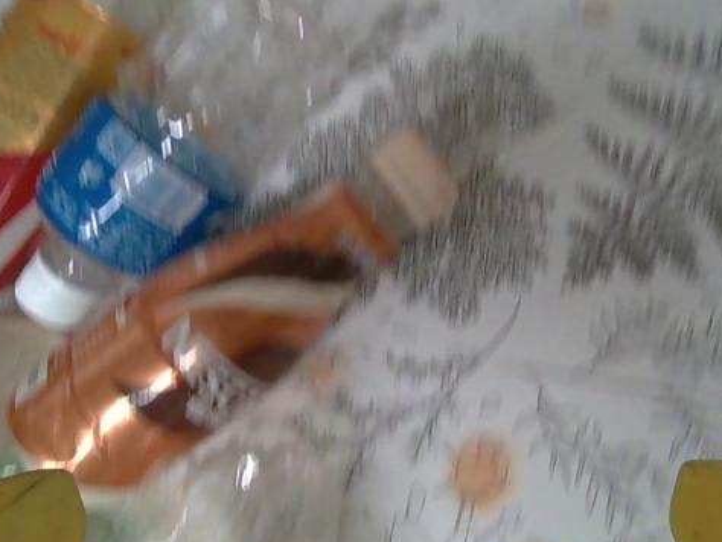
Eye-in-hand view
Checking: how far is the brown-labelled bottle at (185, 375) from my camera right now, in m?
0.182 m.
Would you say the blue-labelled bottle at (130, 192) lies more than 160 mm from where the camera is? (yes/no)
Yes.
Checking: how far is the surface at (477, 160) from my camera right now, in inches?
8.3 in.
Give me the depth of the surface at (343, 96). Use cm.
24.6 cm.
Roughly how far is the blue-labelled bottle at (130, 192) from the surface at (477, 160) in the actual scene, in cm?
12.3 cm.
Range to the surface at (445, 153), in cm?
21.8 cm.
